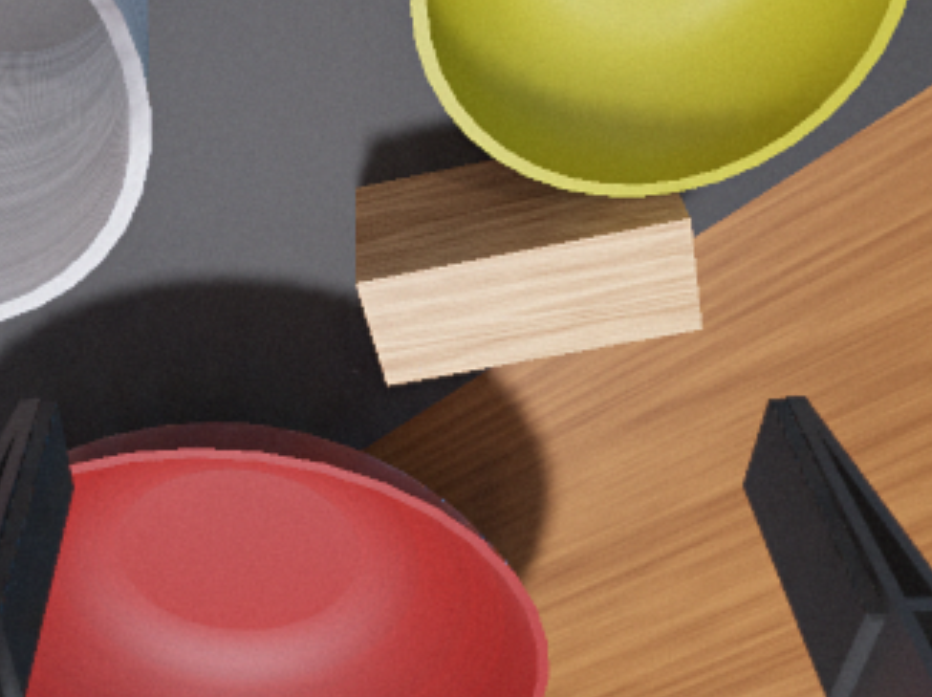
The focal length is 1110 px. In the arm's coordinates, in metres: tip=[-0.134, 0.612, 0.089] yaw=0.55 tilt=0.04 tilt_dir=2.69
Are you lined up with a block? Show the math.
Block: at (514, 271)
Where the gripper would land: (384, 16)
Error right in the picture ≈ 0.029 m
Error up in the picture ≈ -0.042 m
Picture right, in the arm's axes = (cos(yaw), sin(yaw)) = (cos(0.55), sin(0.55)) = (0.853, 0.523)
Picture up, in the arm's axes = (-sin(yaw), cos(yaw)) = (-0.523, 0.853)
Move = error right × picture right + error up × picture up = 0.029 × (0.853, 0.523) + (-0.042) × (-0.523, 0.853) = (0.047, -0.021) m
Goal = tip + move = (-0.134, 0.612) + (0.047, -0.021) = (-0.087, 0.591) m
Distance to move = √(0.047² + (-0.021)²) = 0.051 m
Lined up (within 0.02 m)? 0.051 ≥ 0.02, so no
